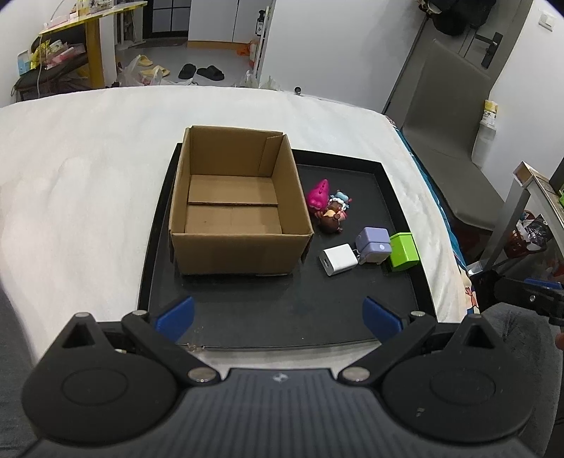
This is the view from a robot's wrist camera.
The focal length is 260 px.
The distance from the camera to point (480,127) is 817 millimetres.
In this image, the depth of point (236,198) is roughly 420 millimetres.
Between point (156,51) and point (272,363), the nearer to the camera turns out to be point (272,363).
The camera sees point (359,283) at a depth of 390 millimetres.
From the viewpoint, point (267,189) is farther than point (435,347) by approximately 366 millimetres.
